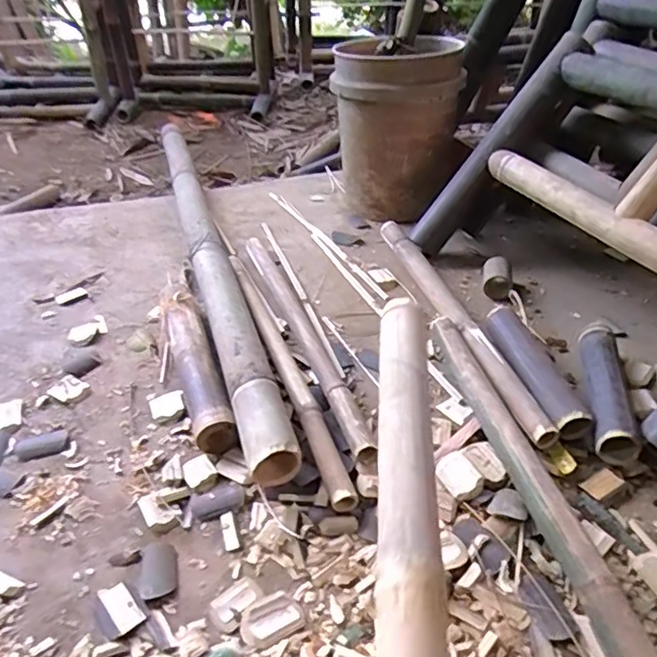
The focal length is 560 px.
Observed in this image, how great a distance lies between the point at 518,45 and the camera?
178.9cm

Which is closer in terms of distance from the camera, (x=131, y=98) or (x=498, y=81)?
(x=498, y=81)

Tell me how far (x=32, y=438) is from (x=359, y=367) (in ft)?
1.665

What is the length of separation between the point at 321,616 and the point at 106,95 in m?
2.596

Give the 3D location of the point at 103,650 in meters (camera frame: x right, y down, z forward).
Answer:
(-0.235, 0.335, 0.588)

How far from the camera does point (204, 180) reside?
2.038 meters

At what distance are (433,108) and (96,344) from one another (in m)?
0.825

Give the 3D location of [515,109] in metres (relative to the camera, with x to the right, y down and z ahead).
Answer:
(0.364, -0.426, 1.097)

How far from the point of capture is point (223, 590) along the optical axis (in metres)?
0.643

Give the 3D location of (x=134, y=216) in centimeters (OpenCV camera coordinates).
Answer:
(-49.0, -28.2, 142.4)

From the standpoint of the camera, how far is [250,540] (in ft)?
2.269

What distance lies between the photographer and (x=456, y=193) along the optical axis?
115.0cm

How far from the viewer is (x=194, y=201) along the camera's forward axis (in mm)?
1460

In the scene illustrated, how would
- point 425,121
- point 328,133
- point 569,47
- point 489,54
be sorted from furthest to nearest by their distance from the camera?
point 328,133
point 489,54
point 425,121
point 569,47

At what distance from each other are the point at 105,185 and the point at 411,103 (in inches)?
50.29

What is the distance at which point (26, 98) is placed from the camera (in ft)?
7.888

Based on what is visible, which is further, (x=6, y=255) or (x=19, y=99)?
(x=19, y=99)

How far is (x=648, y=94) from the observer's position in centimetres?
91.0

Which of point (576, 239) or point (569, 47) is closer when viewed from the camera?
point (569, 47)

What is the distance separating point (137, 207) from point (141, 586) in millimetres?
1081

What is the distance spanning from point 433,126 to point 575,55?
29.3 cm

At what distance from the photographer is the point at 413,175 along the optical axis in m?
1.277

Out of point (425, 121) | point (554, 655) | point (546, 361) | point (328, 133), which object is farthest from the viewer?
point (328, 133)
